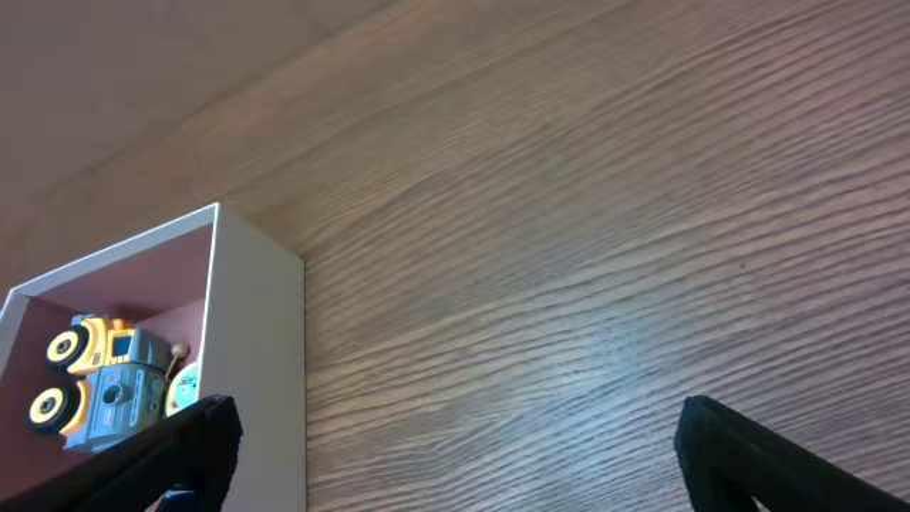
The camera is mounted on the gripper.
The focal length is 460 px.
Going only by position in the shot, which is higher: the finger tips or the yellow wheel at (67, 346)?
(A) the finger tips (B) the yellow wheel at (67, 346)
B
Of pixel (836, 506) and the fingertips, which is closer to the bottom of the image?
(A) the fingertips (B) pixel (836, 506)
B
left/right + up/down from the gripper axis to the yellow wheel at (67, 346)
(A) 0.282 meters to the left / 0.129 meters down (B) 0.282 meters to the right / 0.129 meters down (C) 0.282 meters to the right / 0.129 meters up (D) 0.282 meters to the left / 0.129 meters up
A
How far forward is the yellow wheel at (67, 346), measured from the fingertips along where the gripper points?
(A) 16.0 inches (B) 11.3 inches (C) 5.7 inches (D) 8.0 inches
D
